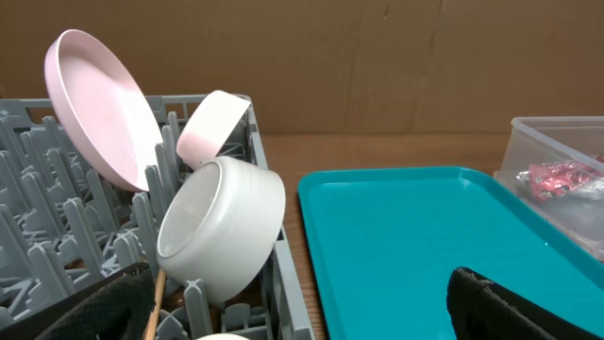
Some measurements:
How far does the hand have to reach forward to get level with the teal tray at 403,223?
25 cm.
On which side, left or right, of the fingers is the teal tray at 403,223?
Right.
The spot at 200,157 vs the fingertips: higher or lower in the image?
Higher.
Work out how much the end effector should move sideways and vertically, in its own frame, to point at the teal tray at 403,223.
13 cm right and 16 cm down.
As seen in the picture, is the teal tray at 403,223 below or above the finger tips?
Above.
